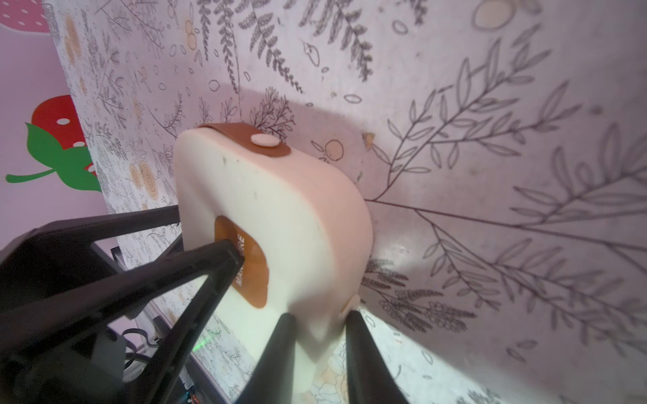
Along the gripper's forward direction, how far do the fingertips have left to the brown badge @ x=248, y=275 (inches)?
0.6 in
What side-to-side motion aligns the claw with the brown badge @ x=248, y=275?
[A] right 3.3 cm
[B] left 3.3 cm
[B]
